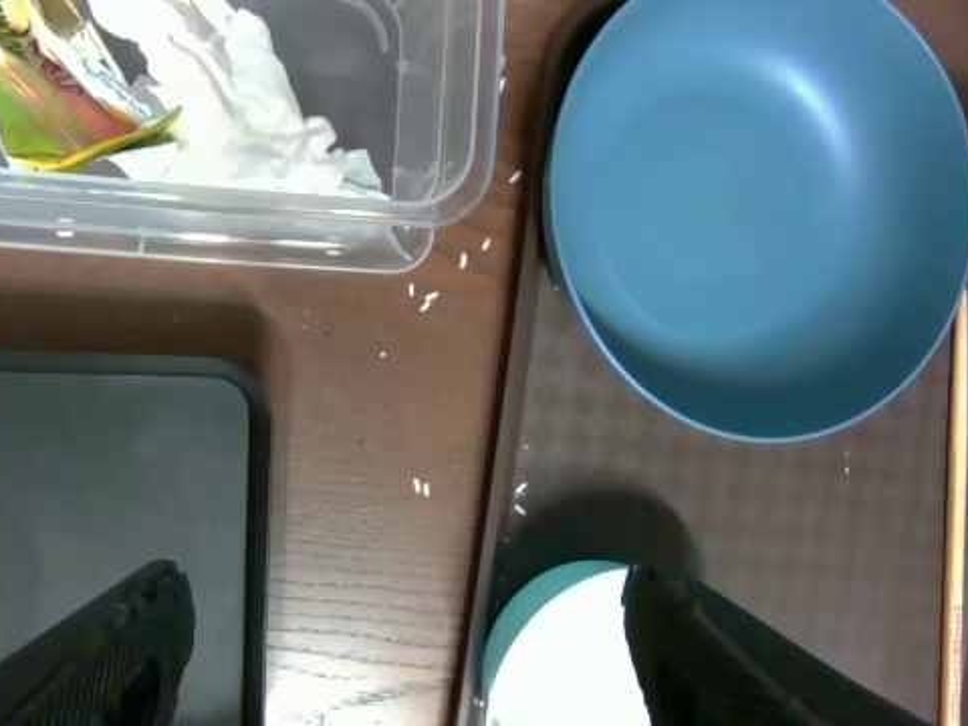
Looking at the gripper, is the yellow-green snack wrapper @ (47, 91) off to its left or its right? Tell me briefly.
The yellow-green snack wrapper @ (47, 91) lies to the gripper's left.
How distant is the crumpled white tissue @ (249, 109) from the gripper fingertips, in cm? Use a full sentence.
From the fingertips, the distance to the crumpled white tissue @ (249, 109) comes to 18.2 cm.
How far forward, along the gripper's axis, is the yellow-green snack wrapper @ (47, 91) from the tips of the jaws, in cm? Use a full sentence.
The approach-axis offset between the TCP and the yellow-green snack wrapper @ (47, 91) is 15.9 cm.
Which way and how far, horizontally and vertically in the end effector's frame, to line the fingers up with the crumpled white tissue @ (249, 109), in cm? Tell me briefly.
Move 5.2 cm left and 5.2 cm up.
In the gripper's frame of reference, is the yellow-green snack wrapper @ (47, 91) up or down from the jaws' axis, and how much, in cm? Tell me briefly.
Move 5.8 cm up.
